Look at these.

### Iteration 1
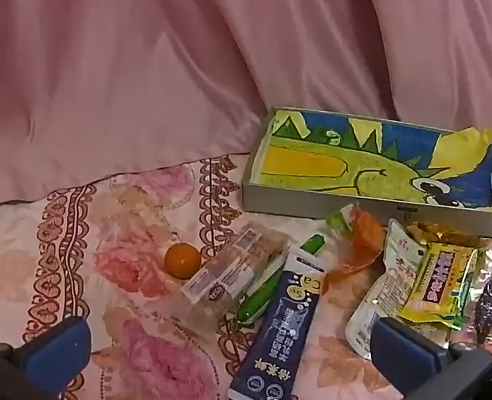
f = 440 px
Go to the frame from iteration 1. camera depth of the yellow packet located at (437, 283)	361 mm

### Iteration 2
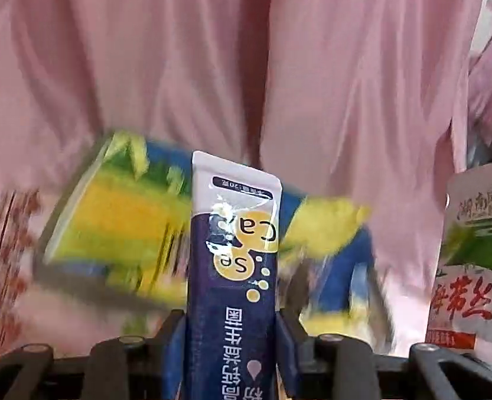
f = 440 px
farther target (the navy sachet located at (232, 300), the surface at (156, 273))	The surface at (156, 273)
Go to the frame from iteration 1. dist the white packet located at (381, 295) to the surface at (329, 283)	53 mm
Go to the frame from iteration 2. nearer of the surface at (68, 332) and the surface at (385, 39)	The surface at (68, 332)

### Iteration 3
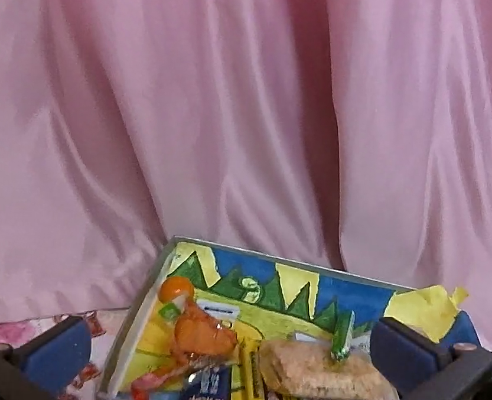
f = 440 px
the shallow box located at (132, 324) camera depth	360 mm
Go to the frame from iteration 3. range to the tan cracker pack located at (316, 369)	326 mm
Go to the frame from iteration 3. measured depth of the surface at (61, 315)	362 mm
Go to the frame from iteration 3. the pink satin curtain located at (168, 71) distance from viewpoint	414 mm
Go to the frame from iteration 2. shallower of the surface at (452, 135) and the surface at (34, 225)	The surface at (34, 225)
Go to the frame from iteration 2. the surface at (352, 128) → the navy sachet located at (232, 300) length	499 mm
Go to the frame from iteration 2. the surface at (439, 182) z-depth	630 mm
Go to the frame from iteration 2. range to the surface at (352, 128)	594 mm
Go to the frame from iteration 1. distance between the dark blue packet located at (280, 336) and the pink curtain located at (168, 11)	519 mm
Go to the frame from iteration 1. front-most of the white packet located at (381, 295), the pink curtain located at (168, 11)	The white packet
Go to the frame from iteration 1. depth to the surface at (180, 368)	301 mm
